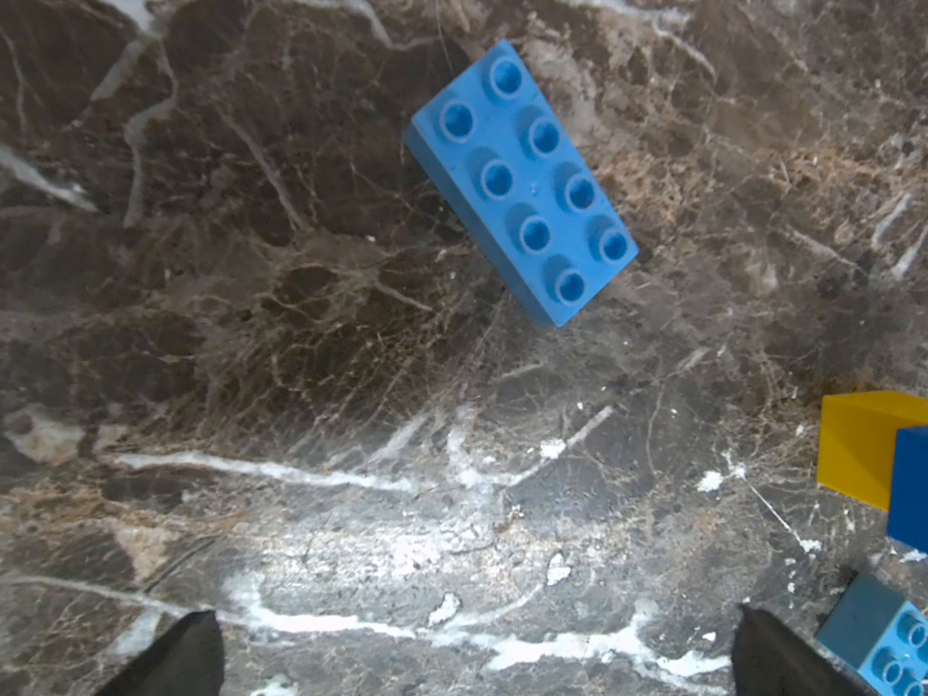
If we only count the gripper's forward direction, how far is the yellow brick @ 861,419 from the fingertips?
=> 8.4 cm
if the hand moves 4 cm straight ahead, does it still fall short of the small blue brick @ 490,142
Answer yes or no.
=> yes
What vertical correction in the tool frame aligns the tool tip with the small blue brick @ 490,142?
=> 7.4 cm up
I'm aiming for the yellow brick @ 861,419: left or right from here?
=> right
